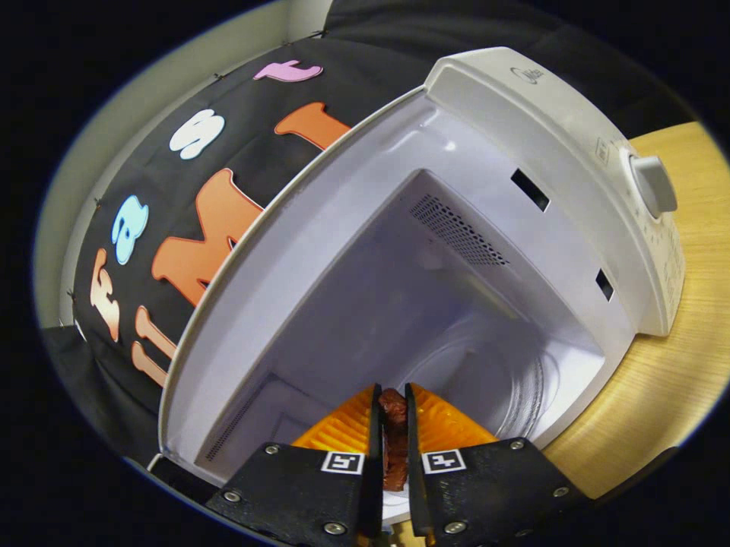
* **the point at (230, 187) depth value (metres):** 0.498
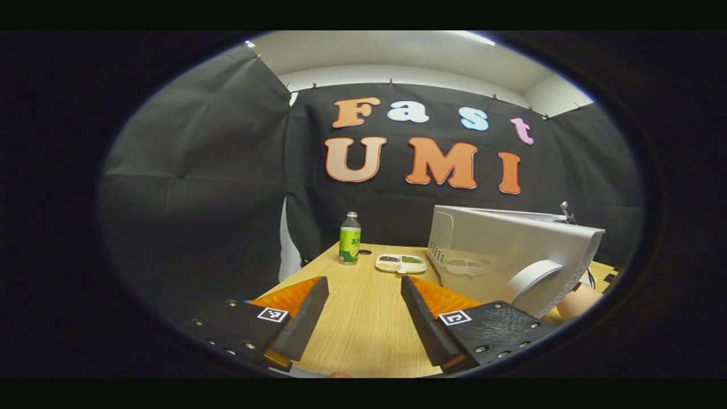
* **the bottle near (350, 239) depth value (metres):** 0.526
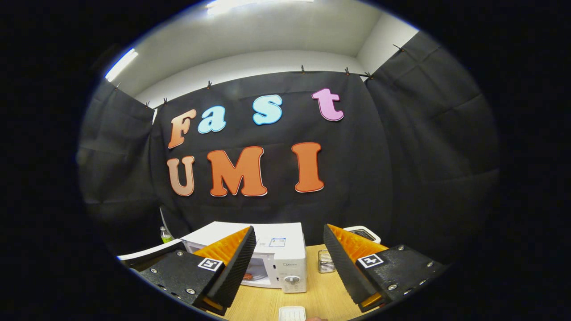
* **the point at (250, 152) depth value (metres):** 0.787
